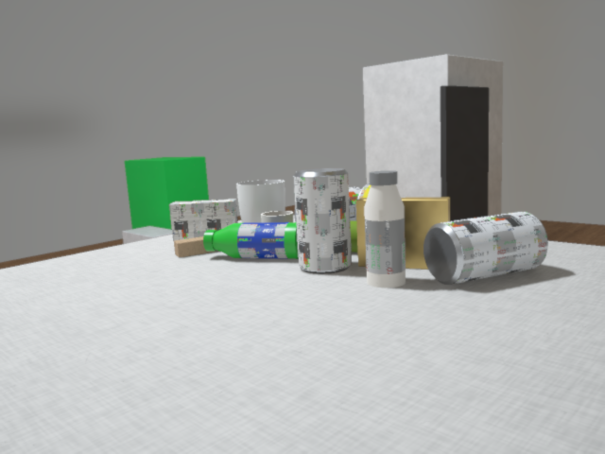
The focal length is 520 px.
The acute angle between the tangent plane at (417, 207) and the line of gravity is 0°.
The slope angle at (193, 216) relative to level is 90°.
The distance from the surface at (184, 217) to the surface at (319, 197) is 0.338 m.
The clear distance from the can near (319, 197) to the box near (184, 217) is 0.226 m.
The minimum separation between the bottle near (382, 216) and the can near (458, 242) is 0.023 m.
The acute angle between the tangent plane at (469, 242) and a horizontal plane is 60°.
